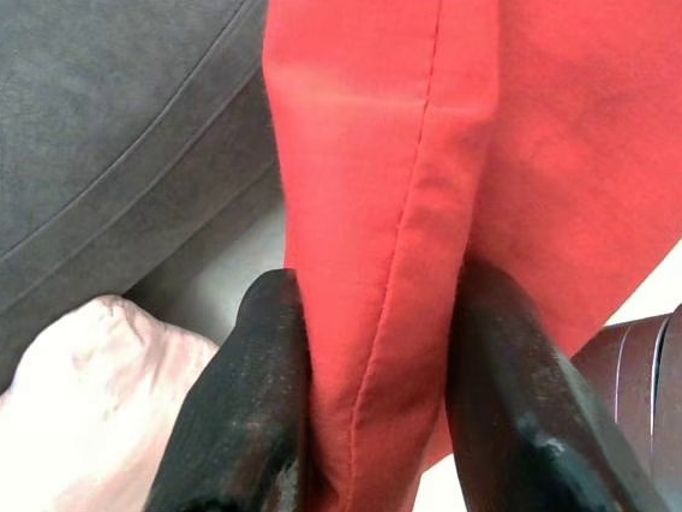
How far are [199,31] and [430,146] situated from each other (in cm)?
38.6

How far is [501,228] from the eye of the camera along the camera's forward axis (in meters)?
0.090

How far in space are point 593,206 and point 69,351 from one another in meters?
0.484

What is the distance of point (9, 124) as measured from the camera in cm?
37.2

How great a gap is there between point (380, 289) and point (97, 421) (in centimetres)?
50.7

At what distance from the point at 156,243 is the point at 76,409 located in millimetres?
179

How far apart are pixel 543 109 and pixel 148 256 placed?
17.66 inches

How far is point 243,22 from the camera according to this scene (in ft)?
1.313

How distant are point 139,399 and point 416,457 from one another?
0.486 m

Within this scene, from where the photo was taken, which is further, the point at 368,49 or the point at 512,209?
the point at 512,209

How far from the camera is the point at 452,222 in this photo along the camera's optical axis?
0.067m

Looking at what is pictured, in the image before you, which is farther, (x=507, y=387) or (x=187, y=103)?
(x=187, y=103)

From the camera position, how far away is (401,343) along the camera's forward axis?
66mm

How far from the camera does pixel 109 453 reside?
0.487m

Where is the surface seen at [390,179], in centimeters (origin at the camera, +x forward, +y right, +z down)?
(6.4, 0.6, -1.0)

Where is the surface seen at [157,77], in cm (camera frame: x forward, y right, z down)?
(38.8, -14.6, -14.2)

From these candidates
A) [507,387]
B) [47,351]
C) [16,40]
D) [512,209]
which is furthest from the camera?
[47,351]

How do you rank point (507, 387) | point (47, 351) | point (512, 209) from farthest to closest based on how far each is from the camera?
point (47, 351) → point (512, 209) → point (507, 387)

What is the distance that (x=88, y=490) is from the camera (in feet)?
1.595

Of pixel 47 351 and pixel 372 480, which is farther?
pixel 47 351

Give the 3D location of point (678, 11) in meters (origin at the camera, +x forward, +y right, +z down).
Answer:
(0.086, 0.059, -0.043)

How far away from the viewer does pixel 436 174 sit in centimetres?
6.5

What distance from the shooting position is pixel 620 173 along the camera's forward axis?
0.094m
